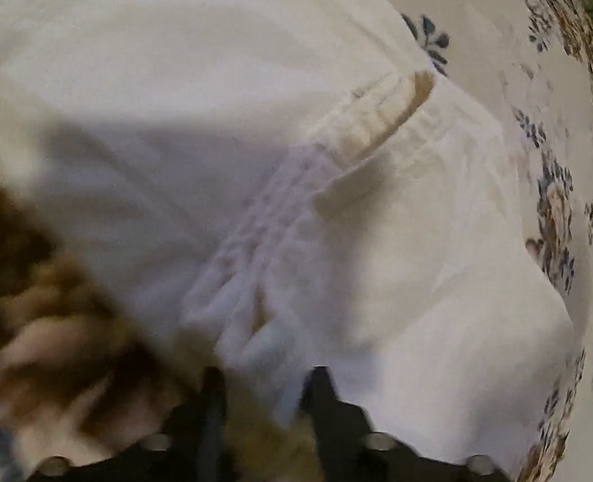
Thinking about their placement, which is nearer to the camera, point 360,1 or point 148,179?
point 148,179

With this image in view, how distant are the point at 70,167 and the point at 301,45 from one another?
0.397 ft

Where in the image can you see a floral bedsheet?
(561,218)

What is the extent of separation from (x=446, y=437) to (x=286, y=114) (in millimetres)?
230

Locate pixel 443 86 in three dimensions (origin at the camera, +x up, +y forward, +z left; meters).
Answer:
(0.108, 0.208, -0.102)

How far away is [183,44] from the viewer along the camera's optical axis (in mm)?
126

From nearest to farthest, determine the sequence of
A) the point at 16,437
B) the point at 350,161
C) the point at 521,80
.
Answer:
the point at 16,437 → the point at 350,161 → the point at 521,80

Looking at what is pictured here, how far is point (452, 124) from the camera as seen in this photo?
0.20 metres

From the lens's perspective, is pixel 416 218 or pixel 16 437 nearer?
pixel 16 437

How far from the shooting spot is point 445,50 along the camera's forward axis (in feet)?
0.74

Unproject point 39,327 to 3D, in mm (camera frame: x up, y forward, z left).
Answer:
(-28, 95, 91)

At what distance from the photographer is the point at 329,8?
0.549 feet

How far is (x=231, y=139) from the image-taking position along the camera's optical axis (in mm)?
136

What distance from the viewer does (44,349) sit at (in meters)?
0.10

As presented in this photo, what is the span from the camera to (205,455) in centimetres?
7.1

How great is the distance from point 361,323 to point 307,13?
0.17 metres

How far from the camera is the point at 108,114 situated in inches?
4.38

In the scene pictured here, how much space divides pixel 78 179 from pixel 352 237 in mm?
118
